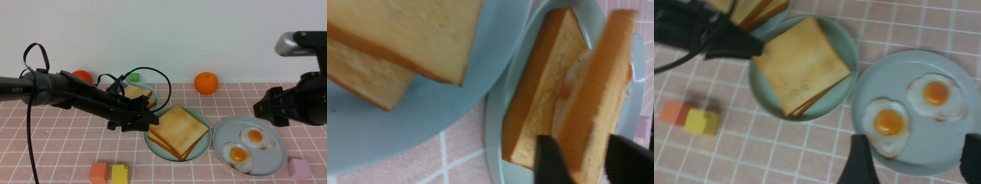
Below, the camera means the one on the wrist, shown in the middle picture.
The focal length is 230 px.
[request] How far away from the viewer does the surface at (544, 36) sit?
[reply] about 16.0 cm
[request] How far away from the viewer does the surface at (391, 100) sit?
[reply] about 7.6 cm
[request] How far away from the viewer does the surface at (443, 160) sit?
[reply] about 12.0 cm
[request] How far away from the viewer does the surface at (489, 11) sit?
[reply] about 12.3 cm
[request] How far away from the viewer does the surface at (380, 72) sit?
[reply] about 7.2 cm
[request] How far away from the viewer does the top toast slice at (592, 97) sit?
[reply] about 12.3 cm
